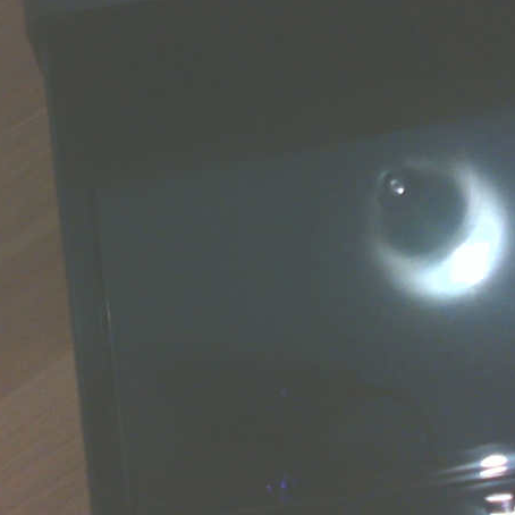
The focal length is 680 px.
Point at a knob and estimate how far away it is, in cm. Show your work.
Pixel: (420, 204)
Edge pixels: (416, 167), (430, 253)
Span in the image = sqrt((430 - 416)**2 + (253 - 167)**2) = 87 px
True span ~ 3.6 cm
Depth = focal length * true span / span in the image = 680 * 3.6 / 87 = 28.1 cm
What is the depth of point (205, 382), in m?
0.267
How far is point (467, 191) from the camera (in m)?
0.280
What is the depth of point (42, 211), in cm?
28.3
